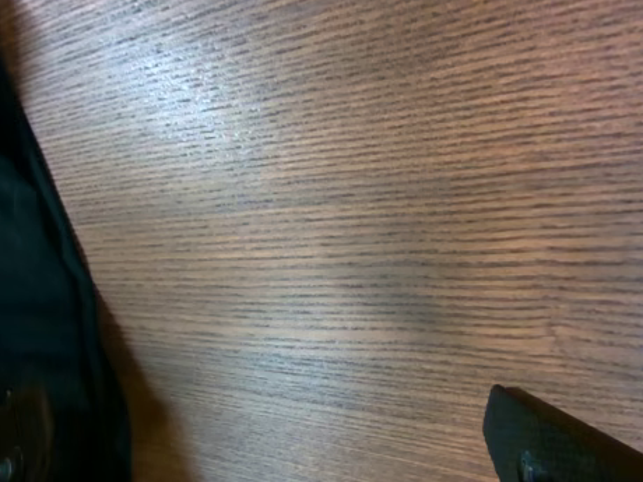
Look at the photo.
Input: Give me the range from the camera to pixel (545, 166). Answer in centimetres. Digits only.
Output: 10.7
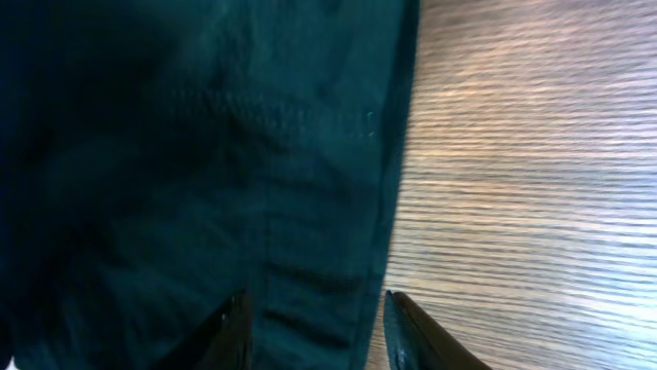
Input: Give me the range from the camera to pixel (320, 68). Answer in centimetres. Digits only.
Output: 11.9
